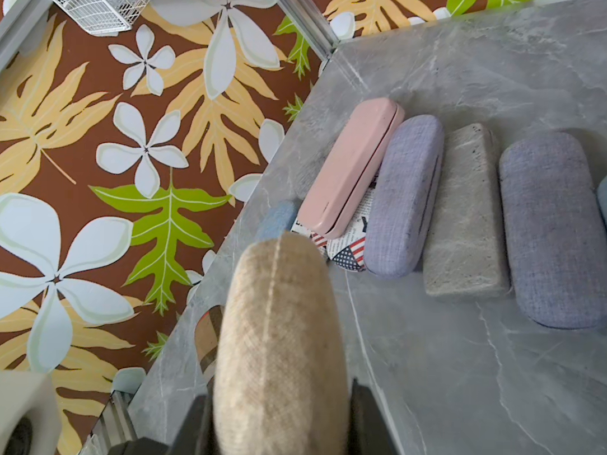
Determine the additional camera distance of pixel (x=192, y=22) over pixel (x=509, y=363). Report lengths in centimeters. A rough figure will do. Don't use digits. Twenty-six centimetres
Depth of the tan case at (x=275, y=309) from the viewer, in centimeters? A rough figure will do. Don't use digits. Eight centimetres
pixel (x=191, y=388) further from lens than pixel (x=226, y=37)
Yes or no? No
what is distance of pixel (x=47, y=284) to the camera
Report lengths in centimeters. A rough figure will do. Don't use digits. Fifty-three centimetres
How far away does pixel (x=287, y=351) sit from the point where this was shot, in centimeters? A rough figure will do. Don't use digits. Eight centimetres
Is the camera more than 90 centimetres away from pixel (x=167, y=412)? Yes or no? No
